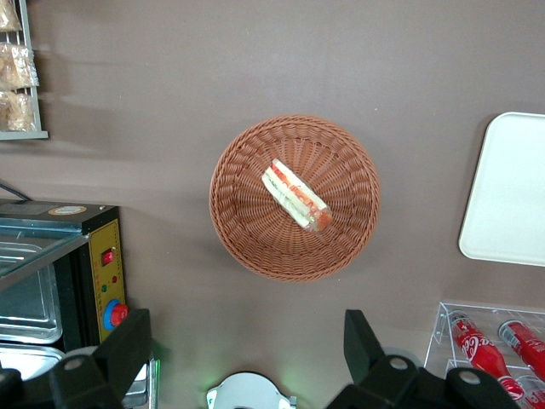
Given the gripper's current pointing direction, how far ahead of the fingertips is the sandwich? 14.3 inches.
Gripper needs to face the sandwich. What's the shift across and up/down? Right 1.9 inches, then up 0.5 inches.
